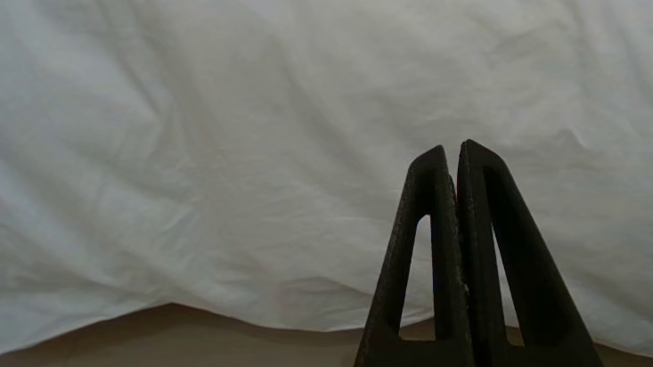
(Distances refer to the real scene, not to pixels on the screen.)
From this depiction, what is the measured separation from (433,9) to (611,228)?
0.203m

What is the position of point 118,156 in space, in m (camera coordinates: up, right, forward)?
(0.021, -0.160, 0.483)

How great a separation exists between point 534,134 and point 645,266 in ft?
0.465

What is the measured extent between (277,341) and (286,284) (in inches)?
13.68

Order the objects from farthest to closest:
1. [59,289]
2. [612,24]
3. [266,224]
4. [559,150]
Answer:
1. [59,289]
2. [266,224]
3. [559,150]
4. [612,24]

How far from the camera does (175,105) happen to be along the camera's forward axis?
1.487 feet

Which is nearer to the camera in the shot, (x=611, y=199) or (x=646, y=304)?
(x=611, y=199)

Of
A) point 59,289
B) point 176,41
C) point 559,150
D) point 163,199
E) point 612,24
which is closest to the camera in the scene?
point 612,24

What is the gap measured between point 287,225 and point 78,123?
0.175 metres

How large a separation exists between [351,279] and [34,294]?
34.9 cm

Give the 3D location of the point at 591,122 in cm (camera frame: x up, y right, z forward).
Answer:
(4.2, 18.0, 38.0)

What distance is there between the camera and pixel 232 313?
56.9 cm

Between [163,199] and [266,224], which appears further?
[163,199]

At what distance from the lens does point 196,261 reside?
533 millimetres

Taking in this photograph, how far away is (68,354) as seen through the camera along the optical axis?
0.846 m

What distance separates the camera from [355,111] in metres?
0.406

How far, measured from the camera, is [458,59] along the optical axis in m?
0.384

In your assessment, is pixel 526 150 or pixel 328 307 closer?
pixel 526 150

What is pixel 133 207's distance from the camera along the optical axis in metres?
0.504

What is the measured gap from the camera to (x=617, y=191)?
39.2 centimetres

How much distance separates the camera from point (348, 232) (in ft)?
1.485

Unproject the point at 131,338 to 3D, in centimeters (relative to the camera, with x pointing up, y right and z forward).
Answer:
(-21.5, -26.6, 84.9)
